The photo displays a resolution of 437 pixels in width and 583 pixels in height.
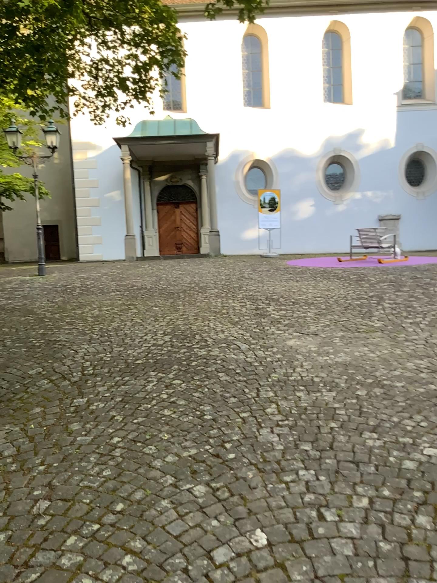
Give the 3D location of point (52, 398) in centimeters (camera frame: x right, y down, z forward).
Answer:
(-125, 86, 365)

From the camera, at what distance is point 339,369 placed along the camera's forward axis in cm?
393

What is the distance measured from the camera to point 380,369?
3848 millimetres

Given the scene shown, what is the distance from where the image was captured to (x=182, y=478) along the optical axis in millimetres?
2332

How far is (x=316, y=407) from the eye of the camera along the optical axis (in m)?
3.13

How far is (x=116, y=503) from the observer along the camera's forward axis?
7.04 ft

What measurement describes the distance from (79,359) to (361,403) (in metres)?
2.71

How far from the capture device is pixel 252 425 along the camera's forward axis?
290cm

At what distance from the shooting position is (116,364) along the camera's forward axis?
442 centimetres

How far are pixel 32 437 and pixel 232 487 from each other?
4.69ft

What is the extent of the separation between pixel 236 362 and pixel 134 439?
1.65m

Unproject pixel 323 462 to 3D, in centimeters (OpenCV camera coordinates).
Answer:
(53, 88, 241)

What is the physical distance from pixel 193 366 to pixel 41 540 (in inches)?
93.0

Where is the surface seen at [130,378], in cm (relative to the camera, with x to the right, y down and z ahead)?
(-73, 77, 400)

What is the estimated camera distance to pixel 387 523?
1.90 meters

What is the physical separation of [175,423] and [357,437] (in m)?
1.09

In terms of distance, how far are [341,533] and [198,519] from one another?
22.5 inches

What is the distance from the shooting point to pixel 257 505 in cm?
206
